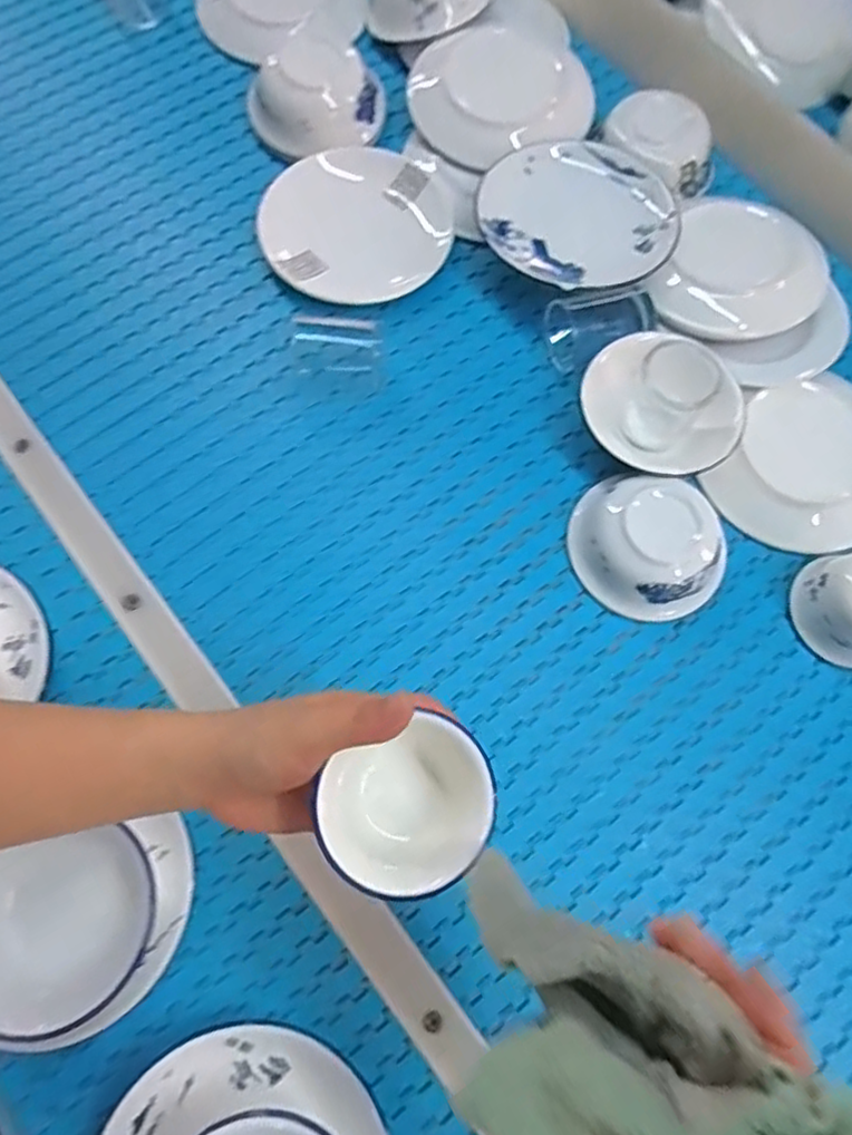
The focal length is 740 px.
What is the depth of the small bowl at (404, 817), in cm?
33.5
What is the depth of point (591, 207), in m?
0.567
